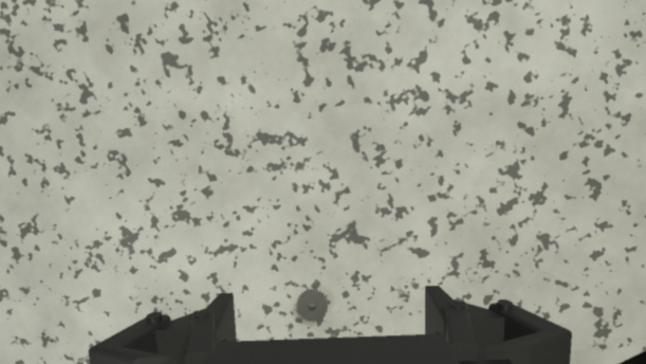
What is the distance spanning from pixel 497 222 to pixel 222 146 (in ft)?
0.781

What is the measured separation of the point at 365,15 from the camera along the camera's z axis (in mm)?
341

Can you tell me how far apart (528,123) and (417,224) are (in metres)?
0.122

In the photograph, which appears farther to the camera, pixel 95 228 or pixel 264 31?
pixel 95 228

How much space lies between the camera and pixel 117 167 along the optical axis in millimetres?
360

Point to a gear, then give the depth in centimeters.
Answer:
[312,311], 36.8 centimeters

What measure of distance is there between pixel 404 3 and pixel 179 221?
0.255 metres

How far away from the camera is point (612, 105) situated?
13.70 inches

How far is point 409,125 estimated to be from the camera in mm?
352

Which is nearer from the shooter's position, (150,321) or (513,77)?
(150,321)

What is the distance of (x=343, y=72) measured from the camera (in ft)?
1.138

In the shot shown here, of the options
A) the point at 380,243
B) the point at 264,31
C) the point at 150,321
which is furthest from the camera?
the point at 380,243

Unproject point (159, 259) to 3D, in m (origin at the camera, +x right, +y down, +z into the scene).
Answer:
(-0.139, 0.066, 0.371)

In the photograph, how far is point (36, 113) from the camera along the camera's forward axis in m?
0.355

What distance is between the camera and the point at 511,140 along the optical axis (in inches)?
13.90

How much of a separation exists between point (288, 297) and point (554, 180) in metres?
0.245

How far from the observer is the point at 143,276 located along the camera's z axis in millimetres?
373

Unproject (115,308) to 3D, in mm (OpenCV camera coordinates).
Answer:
(-179, 109, 377)
